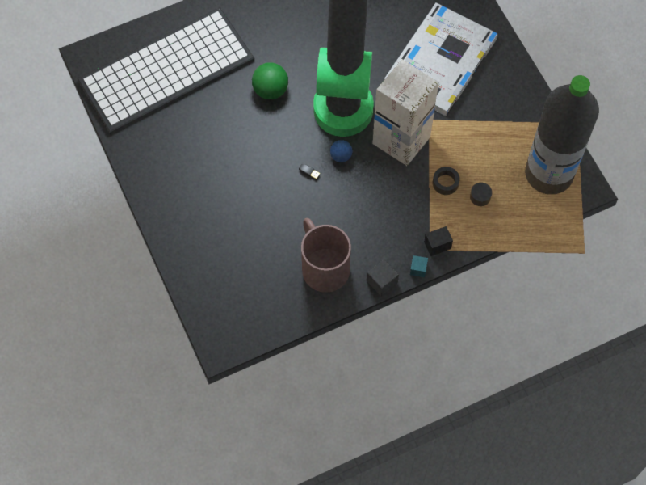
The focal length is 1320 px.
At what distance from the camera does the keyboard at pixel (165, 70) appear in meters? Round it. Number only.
2.4
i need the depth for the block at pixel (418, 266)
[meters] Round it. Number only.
2.3
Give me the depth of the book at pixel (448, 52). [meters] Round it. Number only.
2.4
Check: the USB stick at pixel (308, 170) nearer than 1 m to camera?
no
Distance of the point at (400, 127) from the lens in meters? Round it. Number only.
2.3
